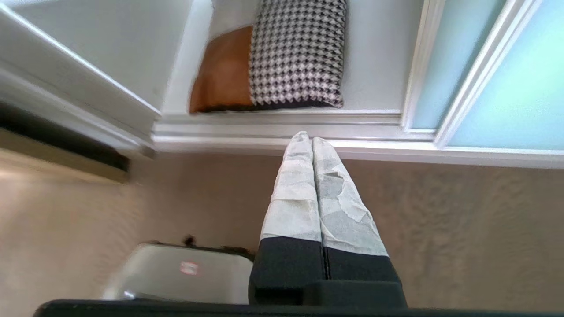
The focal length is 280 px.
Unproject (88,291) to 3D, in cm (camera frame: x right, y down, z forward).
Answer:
(-61.4, 41.7, 88.0)

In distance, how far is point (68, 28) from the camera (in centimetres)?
64.0

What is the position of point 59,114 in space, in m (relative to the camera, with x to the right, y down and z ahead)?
(-0.556, -0.111, 0.696)

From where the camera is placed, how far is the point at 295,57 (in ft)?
2.200

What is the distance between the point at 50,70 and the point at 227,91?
39.3 cm

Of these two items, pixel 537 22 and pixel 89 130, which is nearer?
pixel 537 22

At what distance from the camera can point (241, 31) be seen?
74.5cm

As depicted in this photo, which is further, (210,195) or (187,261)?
(210,195)

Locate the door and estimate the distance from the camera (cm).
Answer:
(506, 88), 40.5 cm

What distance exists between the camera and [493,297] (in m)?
0.609

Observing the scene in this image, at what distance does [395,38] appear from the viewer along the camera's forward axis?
0.751 meters

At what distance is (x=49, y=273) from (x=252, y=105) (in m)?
0.900

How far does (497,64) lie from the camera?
35.4 centimetres

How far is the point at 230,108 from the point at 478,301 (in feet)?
2.449

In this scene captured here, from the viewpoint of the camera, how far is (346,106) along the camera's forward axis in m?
0.742

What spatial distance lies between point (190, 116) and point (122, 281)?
1.615 ft

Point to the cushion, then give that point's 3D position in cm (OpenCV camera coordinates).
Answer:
[282,61], at (-0.4, -23.4, 68.4)

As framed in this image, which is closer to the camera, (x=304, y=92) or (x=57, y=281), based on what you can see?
(x=304, y=92)

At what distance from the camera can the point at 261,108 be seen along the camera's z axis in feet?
2.441
